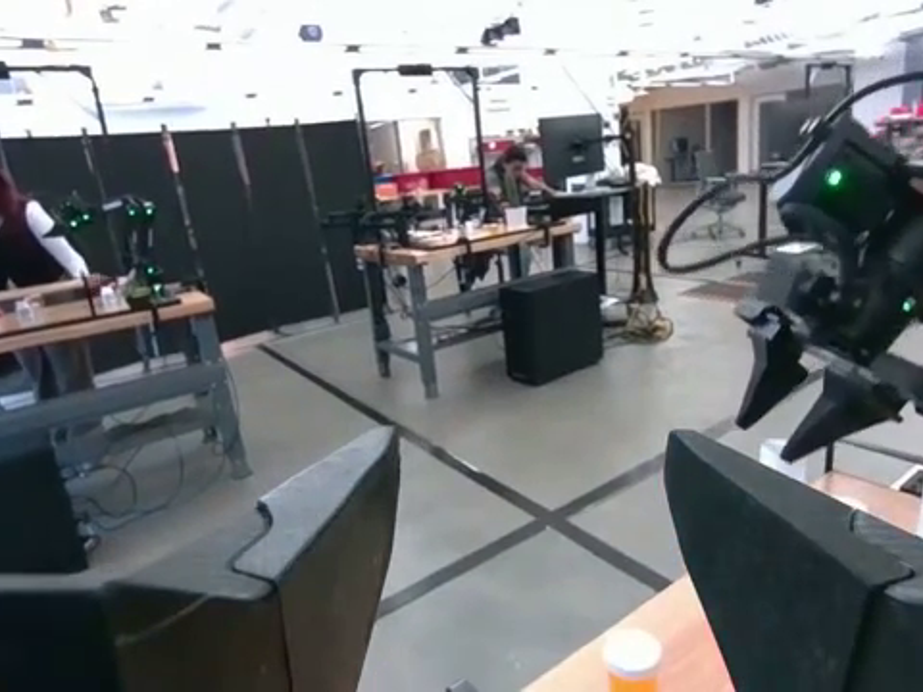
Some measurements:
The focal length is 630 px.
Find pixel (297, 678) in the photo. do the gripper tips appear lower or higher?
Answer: higher
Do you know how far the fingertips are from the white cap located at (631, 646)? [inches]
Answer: 9 inches
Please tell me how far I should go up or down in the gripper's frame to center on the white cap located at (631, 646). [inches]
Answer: down 7 inches
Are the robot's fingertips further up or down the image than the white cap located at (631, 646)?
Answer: up
